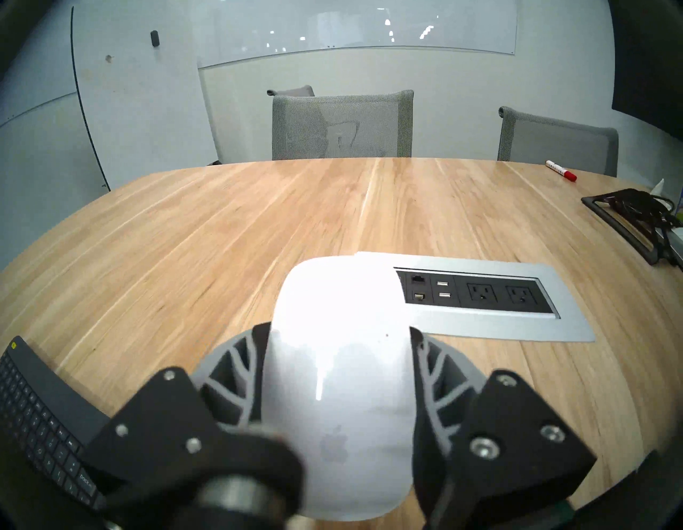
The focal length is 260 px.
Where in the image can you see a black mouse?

Not in the image.

The spot at pixel (399, 317) or the spot at pixel (414, 209), farther from camera?

The spot at pixel (414, 209).

What's the depth to the spot at pixel (483, 75)? No need to be exact.

~1846 mm.

Give me the range from the camera to the mouse at (340, 377). No need to be exact.

~93 mm.

